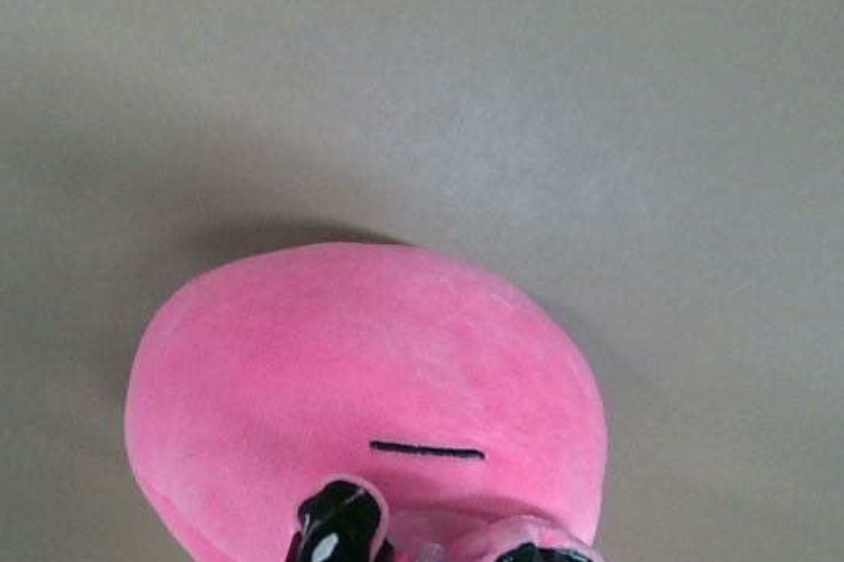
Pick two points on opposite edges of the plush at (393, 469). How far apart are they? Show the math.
Actual span ≈ 15.9 cm
Opposite edges: (155, 506), (604, 437)
Span in pixels = sqrt((604 - 155)^2 + (506 - 437)^2) = 454 px
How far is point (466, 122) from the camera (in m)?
0.27
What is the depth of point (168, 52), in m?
0.26
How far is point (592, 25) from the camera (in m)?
0.26
